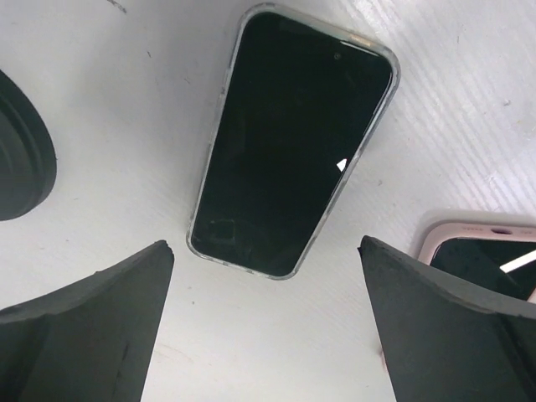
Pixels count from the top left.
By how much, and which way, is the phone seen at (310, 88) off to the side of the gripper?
right: 0.8 in
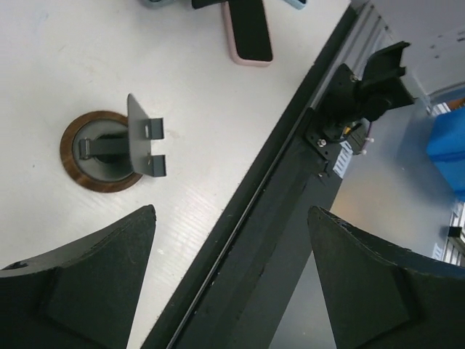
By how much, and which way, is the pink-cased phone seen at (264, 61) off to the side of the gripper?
right: 1.9 in
